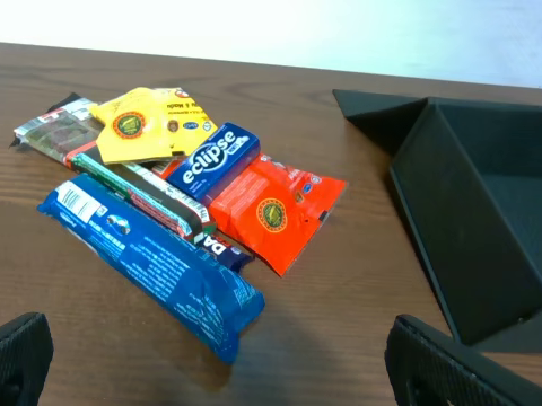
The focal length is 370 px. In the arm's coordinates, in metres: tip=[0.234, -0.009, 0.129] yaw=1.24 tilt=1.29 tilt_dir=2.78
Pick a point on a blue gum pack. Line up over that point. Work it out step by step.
Blue gum pack: pixel (219, 159)
Spot straight below the gripper: below the image
Offset right in the image ≈ 0.012 m
Offset up in the image ≈ 0.196 m
Image right, in the arm's axes = (cos(yaw), sin(yaw)) = (cos(1.24), sin(1.24)) = (0.325, 0.946)
Image up, in the arm's axes = (-sin(yaw), cos(yaw)) = (-0.946, 0.325)
Move = offset right * image right + offset up * image up = 0.012 * (0.325, 0.946) + 0.196 * (-0.946, 0.325) = (-0.182, 0.075) m
Target = tip + move = (0.234, -0.009) + (-0.182, 0.075) = (0.052, 0.066) m
Length of the move = sqrt((-0.182)^2 + 0.075^2) = 0.197 m
Lined up before moving (within 0.02 m)? 0.197 >= 0.02, so no
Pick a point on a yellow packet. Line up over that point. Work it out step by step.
Yellow packet: pixel (159, 125)
Spot straight below the gripper: below the image
Offset right in the image ≈ -0.040 m
Offset up in the image ≈ 0.227 m
Image right, in the arm's axes = (cos(yaw), sin(yaw)) = (cos(1.24), sin(1.24)) = (0.325, 0.946)
Image up, in the arm's axes = (-sin(yaw), cos(yaw)) = (-0.946, 0.325)
Move = offset right * image right + offset up * image up = -0.040 * (0.325, 0.946) + 0.227 * (-0.946, 0.325) = (-0.228, 0.036) m
Target = tip + move = (0.234, -0.009) + (-0.228, 0.036) = (0.006, 0.027) m
Length of the move = sqrt((-0.228)^2 + 0.036^2) = 0.231 m
Lined up before moving (within 0.02 m)? 0.231 >= 0.02, so no
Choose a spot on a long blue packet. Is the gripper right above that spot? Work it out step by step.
Long blue packet: pixel (194, 287)
Spot straight below the gripper: below the image
Offset right in the image ≈ -0.002 m
Offset up in the image ≈ 0.086 m
Image right, in the arm's axes = (cos(yaw), sin(yaw)) = (cos(1.24), sin(1.24)) = (0.325, 0.946)
Image up, in the arm's axes = (-sin(yaw), cos(yaw)) = (-0.946, 0.325)
Move = offset right * image right + offset up * image up = -0.002 * (0.325, 0.946) + 0.086 * (-0.946, 0.325) = (-0.082, 0.026) m
Target = tip + move = (0.234, -0.009) + (-0.082, 0.026) = (0.152, 0.017) m
Length of the move = sqrt((-0.082)^2 + 0.026^2) = 0.086 m
Lined up (within 0.02 m)? 0.086 >= 0.02, so no
